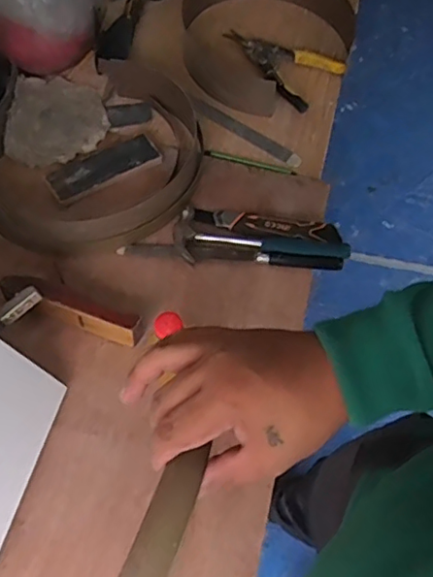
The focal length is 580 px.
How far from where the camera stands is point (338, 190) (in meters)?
1.657

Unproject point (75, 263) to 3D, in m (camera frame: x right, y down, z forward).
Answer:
(-0.201, -0.037, 0.839)

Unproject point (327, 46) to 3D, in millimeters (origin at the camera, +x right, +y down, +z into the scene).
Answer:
(226, -493, 1137)

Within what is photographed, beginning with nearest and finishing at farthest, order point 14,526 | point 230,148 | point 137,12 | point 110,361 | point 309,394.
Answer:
point 309,394
point 14,526
point 110,361
point 230,148
point 137,12

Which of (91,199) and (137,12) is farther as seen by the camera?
(137,12)

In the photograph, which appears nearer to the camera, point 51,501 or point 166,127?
point 51,501

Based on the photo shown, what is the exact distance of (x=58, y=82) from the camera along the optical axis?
1.018 meters

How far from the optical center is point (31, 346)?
0.808 metres

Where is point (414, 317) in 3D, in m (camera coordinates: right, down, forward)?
(0.118, 0.017, 0.343)

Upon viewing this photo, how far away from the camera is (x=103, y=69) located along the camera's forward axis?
1.027 meters

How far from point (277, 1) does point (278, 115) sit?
320 millimetres

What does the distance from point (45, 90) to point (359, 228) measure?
0.975 meters

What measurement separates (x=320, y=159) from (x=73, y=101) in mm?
439

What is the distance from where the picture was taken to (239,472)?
0.361m

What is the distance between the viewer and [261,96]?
101.6 cm

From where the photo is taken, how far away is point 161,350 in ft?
1.251

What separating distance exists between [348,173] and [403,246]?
0.881ft

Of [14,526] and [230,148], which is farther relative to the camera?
[230,148]

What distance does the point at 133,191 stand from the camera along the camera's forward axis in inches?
35.43

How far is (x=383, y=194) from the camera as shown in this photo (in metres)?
1.676

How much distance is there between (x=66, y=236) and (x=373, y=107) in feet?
4.441

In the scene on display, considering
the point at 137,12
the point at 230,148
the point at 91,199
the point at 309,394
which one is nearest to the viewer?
the point at 309,394

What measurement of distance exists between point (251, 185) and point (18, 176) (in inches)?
14.53
